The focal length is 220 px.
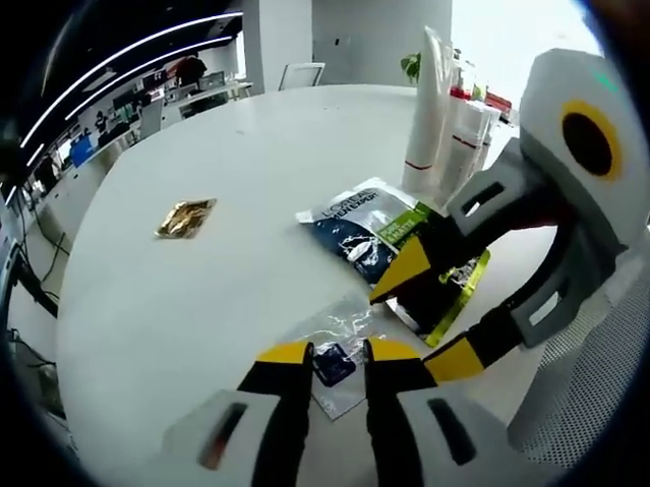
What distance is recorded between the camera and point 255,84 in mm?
2138

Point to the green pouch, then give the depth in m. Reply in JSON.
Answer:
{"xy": [382, 240], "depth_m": 0.176}

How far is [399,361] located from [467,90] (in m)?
0.277

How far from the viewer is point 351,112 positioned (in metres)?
0.480

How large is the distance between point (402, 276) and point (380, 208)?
0.355ft

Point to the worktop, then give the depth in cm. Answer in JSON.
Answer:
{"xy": [154, 296], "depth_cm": 14.5}

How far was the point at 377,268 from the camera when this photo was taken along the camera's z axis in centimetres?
15.9

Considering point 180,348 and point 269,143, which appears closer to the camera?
point 180,348

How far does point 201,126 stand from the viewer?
0.504 m

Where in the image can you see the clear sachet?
(340, 350)

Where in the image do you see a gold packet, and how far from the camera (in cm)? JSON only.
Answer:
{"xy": [185, 218], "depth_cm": 21.2}

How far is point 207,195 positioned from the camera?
0.241 meters

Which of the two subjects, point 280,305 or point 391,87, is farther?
point 391,87

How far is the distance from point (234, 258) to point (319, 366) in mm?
113

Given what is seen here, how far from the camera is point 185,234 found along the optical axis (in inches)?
7.69

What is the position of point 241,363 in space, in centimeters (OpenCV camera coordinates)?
(-5.5, 7.8, 11.6)

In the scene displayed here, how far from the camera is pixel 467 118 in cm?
13.9

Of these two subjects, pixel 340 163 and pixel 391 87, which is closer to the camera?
pixel 340 163

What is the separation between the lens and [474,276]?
5.95 inches

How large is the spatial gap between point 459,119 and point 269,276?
0.731 ft

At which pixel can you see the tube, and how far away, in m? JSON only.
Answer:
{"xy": [424, 101], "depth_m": 0.155}

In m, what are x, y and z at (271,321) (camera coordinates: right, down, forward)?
(-0.037, 0.053, 0.137)
